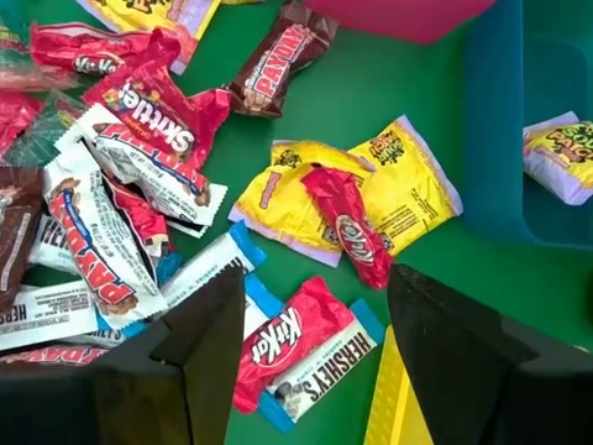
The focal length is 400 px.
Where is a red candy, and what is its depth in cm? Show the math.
Location: (314, 317)
Endpoints: (263, 325), (297, 363)
Span in the image = √((297 - 263)² + (363 - 325)²) = 51 px
Actual span ≈ 3.0 cm
Distance from the camera = focal length · actual span / span in the image = 400 · 3.0 / 51 = 23.5 cm
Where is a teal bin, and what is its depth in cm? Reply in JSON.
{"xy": [566, 55], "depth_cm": 31.9}
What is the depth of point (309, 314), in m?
0.251
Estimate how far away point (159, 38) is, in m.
0.242
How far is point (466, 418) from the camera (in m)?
0.070
